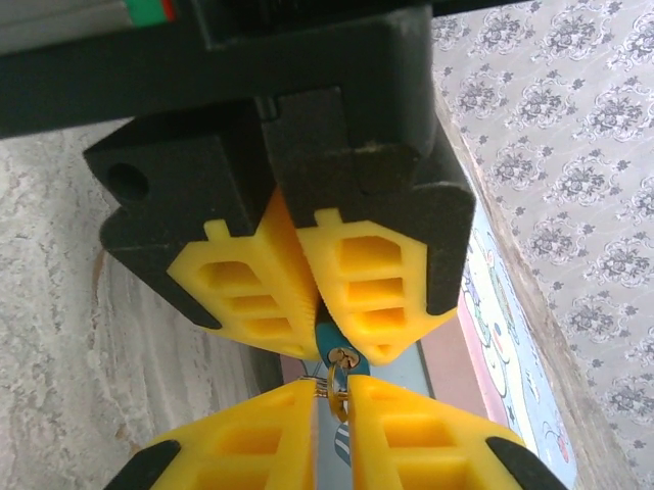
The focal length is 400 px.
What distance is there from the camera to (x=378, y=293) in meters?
0.074

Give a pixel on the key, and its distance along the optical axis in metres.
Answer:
[338, 393], 0.094 metres

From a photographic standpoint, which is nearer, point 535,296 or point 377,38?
point 377,38

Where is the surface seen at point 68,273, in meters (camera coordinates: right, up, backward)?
(-0.089, -0.010, -0.135)

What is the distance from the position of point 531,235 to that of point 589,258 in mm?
71

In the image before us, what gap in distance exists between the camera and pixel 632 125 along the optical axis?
44.9 centimetres

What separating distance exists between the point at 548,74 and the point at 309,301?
0.536 m

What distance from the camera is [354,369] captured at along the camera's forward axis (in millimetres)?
96

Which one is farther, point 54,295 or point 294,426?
point 54,295

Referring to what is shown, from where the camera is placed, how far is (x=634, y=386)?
1.596 ft

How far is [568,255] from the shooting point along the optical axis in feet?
1.655

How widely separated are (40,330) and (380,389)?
0.354 ft

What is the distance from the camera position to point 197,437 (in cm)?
6.6

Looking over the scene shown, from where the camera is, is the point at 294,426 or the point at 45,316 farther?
the point at 45,316

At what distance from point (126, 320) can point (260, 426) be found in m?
0.093

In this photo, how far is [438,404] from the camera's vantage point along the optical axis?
75mm

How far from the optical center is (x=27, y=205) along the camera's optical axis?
0.134m

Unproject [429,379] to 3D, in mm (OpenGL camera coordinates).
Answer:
(32, -43, -126)
